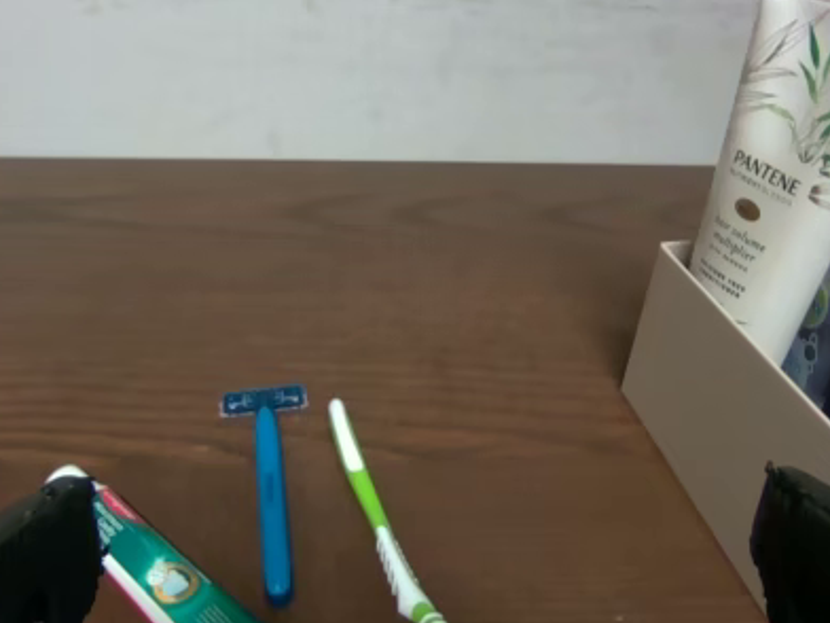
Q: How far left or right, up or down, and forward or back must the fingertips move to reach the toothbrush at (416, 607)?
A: Go 0.1 centimetres right, 14.7 centimetres down and 9.7 centimetres forward.
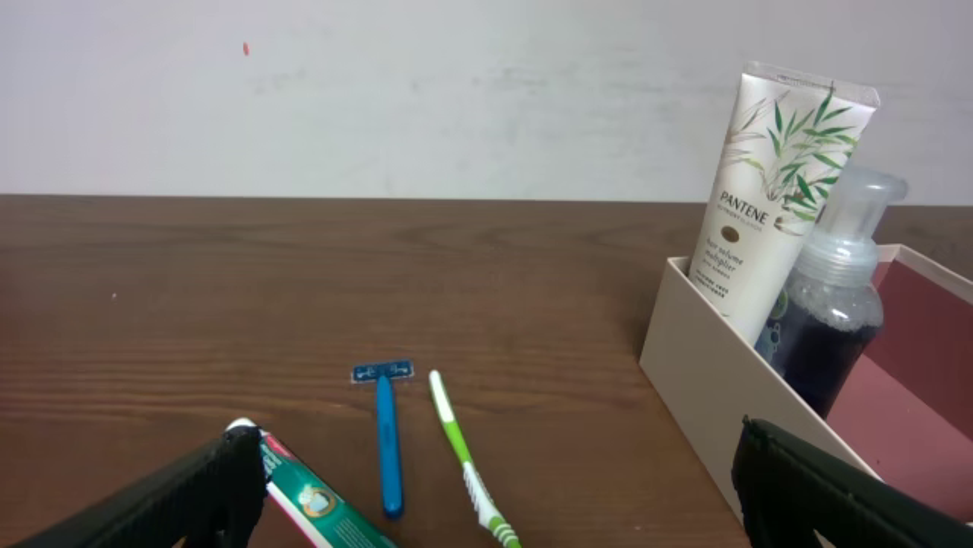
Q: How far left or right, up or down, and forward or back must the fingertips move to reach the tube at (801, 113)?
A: Go 14.9 centimetres right, 3.9 centimetres up and 17.4 centimetres forward.
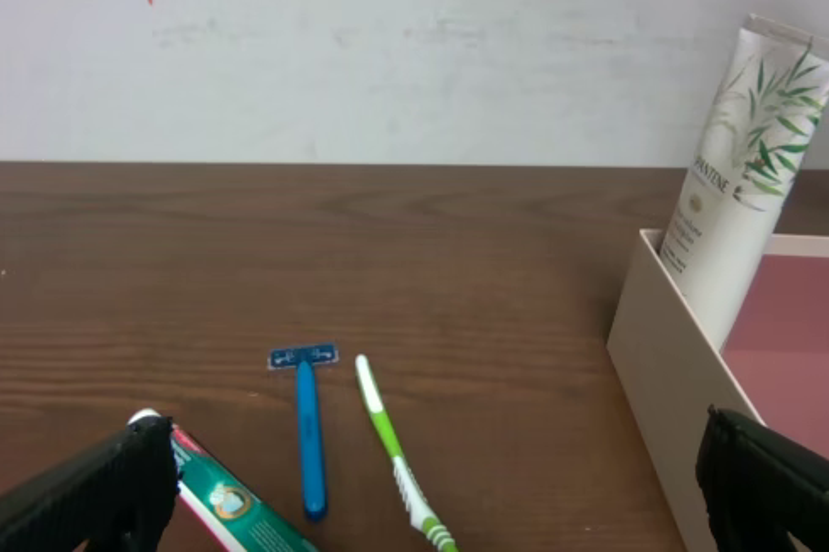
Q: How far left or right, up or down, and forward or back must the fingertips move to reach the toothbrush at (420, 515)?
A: Go 0.3 centimetres left, 14.8 centimetres down and 10.1 centimetres forward.
